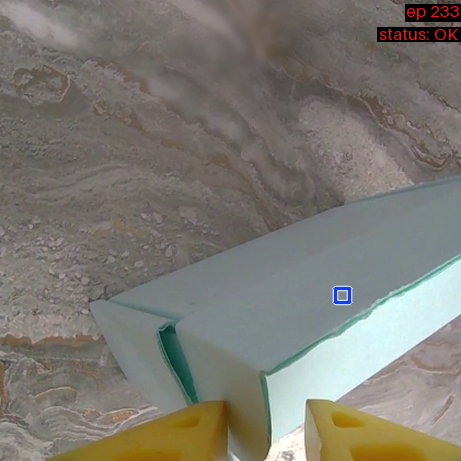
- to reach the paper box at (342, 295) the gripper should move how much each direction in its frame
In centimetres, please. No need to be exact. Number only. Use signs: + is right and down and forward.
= (+2, -2, +2)
